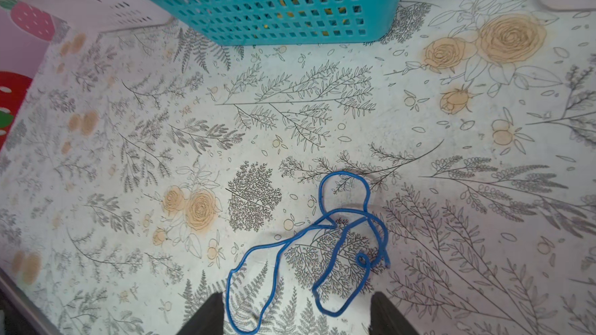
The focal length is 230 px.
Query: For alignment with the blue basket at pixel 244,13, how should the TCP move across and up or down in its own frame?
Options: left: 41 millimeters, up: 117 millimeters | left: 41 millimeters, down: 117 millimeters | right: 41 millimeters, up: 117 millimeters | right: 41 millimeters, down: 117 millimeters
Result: left: 41 millimeters, up: 117 millimeters
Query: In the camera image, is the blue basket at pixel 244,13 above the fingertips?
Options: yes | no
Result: yes
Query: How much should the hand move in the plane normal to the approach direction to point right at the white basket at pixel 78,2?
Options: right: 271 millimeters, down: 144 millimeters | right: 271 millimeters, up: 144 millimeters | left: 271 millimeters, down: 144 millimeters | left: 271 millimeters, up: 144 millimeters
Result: left: 271 millimeters, up: 144 millimeters
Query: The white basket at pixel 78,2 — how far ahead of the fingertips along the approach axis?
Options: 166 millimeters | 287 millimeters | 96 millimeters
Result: 287 millimeters
